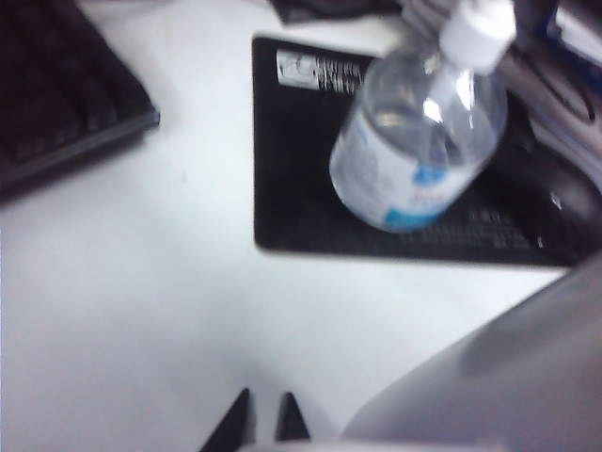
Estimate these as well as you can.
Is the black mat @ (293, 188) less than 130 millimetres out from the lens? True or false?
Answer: False.
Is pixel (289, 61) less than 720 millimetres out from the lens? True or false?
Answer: True.
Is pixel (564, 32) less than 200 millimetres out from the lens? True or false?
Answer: False.
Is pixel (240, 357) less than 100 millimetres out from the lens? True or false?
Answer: False.
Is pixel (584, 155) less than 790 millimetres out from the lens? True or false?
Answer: True.
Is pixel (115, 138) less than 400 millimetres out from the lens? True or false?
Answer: True.
